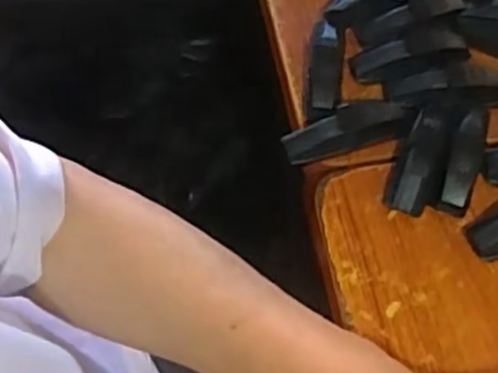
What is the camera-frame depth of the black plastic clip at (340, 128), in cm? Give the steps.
Edges: (284, 147), (412, 109)
Actual span across the line of sight ≈ 7.6 cm
Apparent span = √((412 − 284)² + (147 − 109)²) = 134 px
Focal length ≈ 720 px
Depth = focal length × actual span / apparent span = 720 × 7.6 / 134 = 40.8 cm
